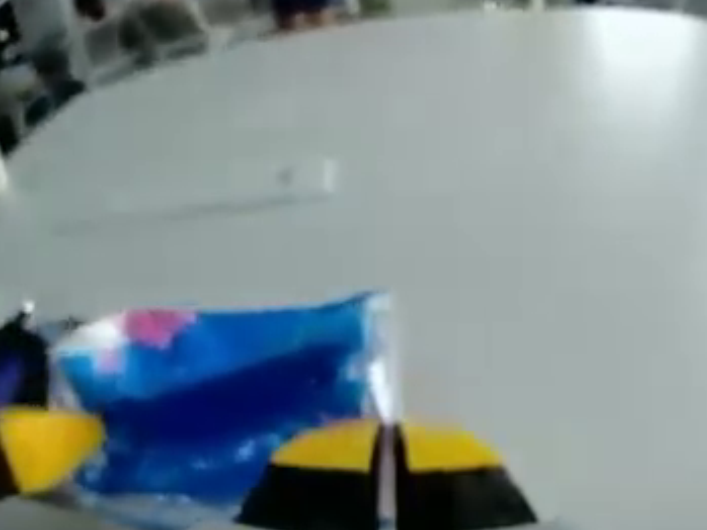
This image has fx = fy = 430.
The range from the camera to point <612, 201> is 10.3 inches.
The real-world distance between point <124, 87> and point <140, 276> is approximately 27.6 inches.
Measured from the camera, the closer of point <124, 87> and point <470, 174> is point <470, 174>.
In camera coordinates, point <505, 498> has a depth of 2.9 inches.
